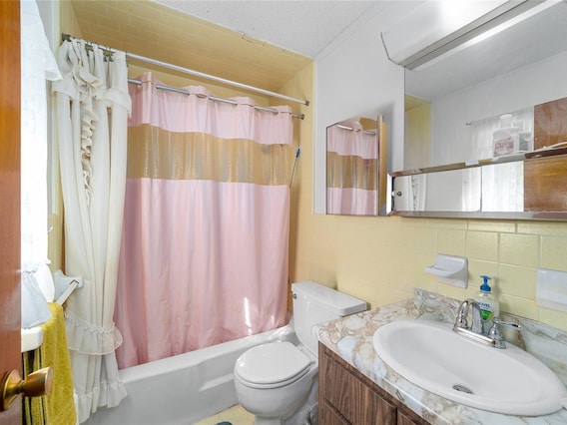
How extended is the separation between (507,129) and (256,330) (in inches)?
69.9

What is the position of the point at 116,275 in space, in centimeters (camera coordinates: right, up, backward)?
(-83, -31, -132)

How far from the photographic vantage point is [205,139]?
1724 mm

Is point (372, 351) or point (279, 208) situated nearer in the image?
point (372, 351)

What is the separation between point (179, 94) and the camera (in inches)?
64.9

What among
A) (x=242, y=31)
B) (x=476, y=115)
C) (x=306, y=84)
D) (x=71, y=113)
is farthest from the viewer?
(x=306, y=84)

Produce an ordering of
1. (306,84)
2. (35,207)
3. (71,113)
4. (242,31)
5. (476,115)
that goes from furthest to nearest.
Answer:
(306,84), (242,31), (71,113), (476,115), (35,207)

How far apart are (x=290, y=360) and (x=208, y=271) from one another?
0.76 meters

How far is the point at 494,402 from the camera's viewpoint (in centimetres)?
57

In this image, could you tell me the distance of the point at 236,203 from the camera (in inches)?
71.5

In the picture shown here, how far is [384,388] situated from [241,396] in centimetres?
80

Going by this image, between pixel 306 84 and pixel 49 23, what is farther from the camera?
pixel 306 84

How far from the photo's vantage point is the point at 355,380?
81cm

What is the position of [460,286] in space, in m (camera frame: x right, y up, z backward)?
(0.67, -0.28, -1.00)

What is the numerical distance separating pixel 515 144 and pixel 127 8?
187cm

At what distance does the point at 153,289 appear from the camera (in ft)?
5.20

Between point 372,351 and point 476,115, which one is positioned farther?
point 476,115

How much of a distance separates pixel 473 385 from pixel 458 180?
70 cm

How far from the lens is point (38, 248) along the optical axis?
0.74 meters

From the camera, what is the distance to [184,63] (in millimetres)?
1909

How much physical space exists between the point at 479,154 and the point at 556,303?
20.3 inches

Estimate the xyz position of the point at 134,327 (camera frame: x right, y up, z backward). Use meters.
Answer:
(-0.89, -0.69, -1.59)

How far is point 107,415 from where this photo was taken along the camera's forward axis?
4.37ft
